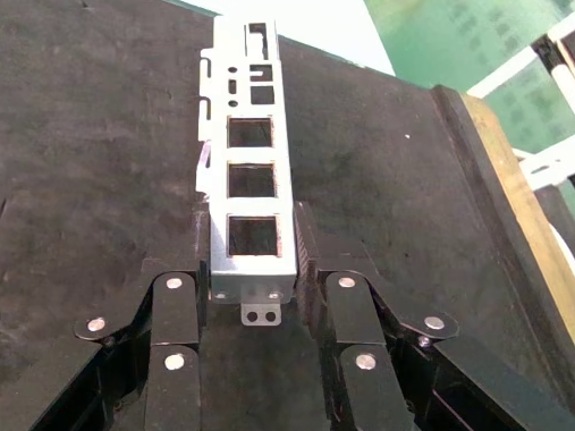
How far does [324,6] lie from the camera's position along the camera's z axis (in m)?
0.564

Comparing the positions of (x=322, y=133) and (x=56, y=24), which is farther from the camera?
(x=322, y=133)

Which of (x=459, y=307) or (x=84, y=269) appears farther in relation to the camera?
(x=459, y=307)

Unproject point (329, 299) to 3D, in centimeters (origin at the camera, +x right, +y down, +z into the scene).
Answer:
(0.9, 1.9, 11.4)

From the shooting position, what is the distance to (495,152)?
36.0 cm

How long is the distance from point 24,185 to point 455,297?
0.217 metres

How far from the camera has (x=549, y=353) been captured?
0.296 metres

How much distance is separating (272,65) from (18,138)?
9.7 cm

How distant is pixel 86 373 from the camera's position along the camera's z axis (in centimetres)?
8.9

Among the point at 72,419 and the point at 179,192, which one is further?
the point at 179,192

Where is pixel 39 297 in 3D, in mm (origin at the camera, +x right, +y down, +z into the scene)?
(-78, 26, 146)

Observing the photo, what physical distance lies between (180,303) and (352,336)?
1.46 inches

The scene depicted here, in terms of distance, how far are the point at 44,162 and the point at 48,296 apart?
0.049 m

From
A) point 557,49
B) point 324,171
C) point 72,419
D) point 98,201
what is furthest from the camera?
point 557,49

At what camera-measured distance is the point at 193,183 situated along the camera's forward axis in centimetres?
20.2

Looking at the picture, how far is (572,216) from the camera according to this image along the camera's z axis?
1.521 m

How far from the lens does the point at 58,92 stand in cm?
18.0

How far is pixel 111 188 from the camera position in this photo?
17.8 centimetres

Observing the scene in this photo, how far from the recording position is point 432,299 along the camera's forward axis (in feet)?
0.857

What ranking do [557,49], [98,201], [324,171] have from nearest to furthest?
[98,201], [324,171], [557,49]

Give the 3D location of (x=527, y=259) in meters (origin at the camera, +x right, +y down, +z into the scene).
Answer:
(0.145, 0.027, 0.321)

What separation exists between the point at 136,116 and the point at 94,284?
0.075 meters

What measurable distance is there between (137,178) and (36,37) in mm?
69
